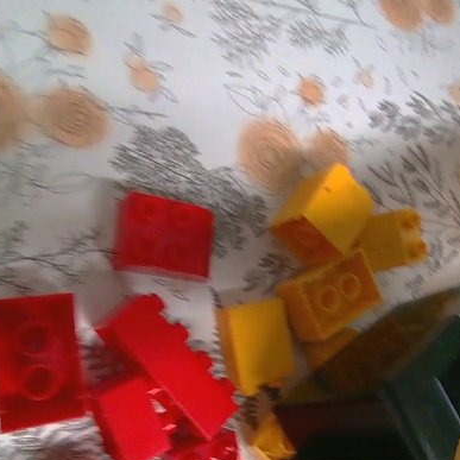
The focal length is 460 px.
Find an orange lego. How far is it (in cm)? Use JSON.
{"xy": [328, 208], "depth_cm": 23.1}
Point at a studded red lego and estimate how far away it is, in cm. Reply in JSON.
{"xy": [38, 375], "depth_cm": 17.1}
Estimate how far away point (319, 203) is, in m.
0.228
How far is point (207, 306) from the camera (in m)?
0.228
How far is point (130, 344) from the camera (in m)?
0.178
